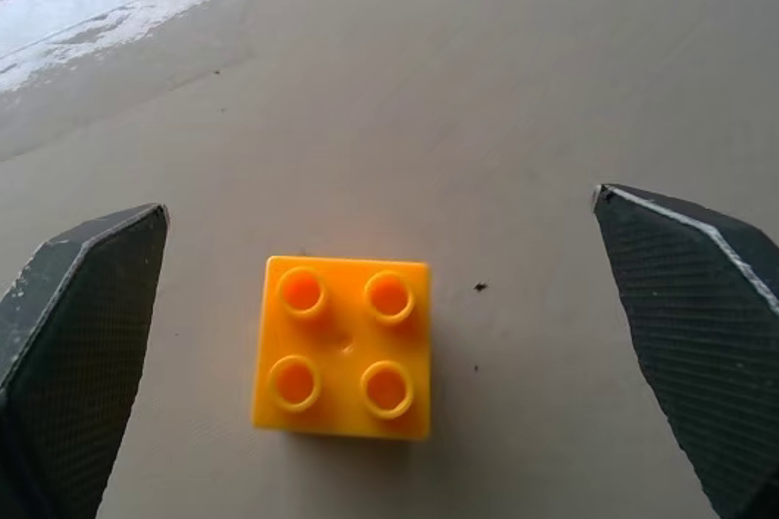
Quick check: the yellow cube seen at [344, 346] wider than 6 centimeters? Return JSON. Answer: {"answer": false}
